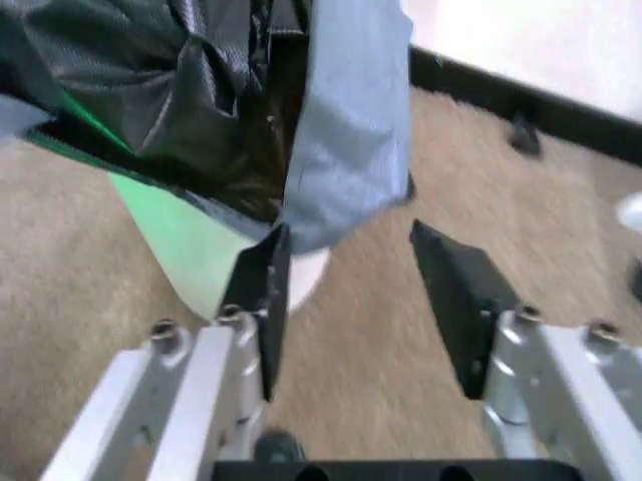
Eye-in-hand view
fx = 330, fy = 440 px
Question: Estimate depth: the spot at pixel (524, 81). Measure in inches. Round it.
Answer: Close to 22 inches.

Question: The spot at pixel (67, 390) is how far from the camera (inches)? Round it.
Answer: I'd estimate 13 inches.

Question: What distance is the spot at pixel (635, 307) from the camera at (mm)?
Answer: The camera is 406 millimetres from the spot at pixel (635, 307).

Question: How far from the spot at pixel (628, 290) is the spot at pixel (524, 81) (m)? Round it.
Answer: It comes to 0.29 metres.

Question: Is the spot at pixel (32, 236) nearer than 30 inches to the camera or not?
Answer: yes

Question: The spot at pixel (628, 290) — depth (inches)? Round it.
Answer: 16 inches or so.

